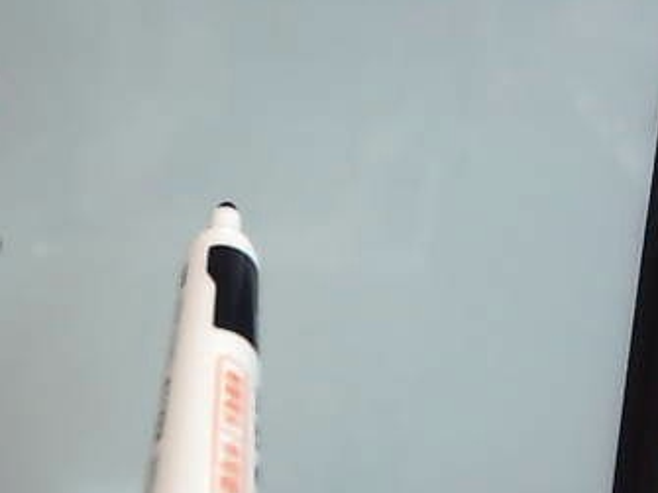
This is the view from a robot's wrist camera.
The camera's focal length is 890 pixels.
(1) depth of the marker pen at x=203, y=448
A rough figure will do.
Solution: 0.12 meters.
(2) camera to pixel x=427, y=238 distance pls
A rough figure will do.
Solution: 0.73 meters.
(3) how far away is pixel x=435, y=140 from the camera in this shot
A rough figure will do.
Solution: 0.70 meters.
(4) Can you tell how far pixel x=224, y=59 is from the camera? A rough figure will do.
Solution: 0.69 meters.
